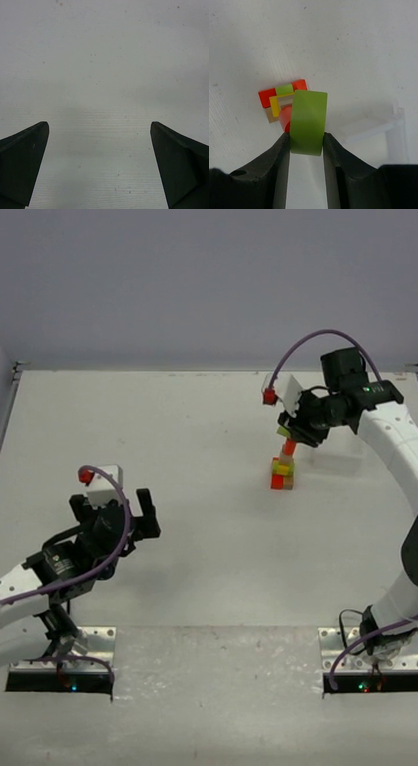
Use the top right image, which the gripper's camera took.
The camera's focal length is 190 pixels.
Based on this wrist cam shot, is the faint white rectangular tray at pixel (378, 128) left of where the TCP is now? nope
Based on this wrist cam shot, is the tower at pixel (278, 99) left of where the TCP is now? yep
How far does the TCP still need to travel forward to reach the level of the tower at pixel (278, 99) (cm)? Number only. 8.8
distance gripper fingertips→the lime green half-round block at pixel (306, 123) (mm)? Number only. 14
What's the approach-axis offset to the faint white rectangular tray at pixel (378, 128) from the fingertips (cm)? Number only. 8.3
